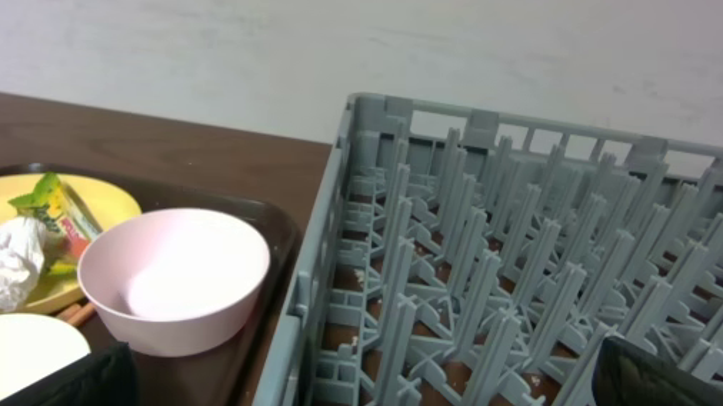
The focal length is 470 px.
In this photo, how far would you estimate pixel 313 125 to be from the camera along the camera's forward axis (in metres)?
0.601

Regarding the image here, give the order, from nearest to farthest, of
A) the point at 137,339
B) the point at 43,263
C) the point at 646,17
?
the point at 137,339 < the point at 43,263 < the point at 646,17

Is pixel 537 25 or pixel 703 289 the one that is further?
pixel 537 25

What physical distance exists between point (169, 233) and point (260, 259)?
7.6cm

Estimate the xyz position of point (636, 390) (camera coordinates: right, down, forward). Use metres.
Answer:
(0.049, 0.033, 0.081)

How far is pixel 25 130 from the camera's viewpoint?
1.738 feet

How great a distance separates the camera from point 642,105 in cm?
57.3

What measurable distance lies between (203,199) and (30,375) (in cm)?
25.7

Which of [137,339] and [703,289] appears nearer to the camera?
[137,339]

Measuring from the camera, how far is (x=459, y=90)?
0.580m

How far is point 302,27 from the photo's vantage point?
0.545 m

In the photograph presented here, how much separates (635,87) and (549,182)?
7.56 inches

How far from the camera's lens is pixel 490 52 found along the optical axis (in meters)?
0.558

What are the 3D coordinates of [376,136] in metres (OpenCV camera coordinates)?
(0.016, -0.074, 0.519)

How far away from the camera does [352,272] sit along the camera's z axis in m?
0.378

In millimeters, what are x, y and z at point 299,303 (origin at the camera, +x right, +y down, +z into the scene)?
(-31, 51, 231)

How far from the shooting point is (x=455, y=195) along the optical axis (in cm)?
42.5

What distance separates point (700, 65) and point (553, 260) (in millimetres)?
333

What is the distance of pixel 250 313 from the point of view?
31.1 centimetres

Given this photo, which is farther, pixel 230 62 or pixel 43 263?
pixel 230 62

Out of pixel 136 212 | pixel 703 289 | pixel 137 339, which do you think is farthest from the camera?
pixel 703 289

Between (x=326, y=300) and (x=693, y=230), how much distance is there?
0.442m

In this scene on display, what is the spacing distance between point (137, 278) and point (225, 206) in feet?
0.422
